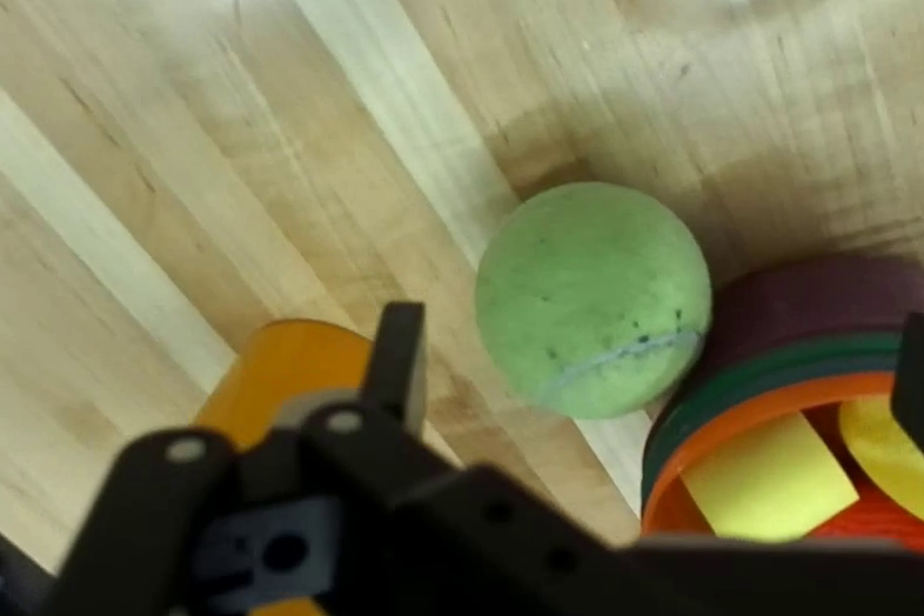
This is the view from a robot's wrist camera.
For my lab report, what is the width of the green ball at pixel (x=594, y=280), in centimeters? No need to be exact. Around 6 centimeters across.
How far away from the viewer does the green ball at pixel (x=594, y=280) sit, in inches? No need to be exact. Looks like 8 inches.
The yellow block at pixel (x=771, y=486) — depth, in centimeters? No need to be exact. I'd estimate 23 centimeters.
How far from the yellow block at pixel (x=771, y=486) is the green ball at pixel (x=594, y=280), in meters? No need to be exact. Somewhere around 0.07 meters.
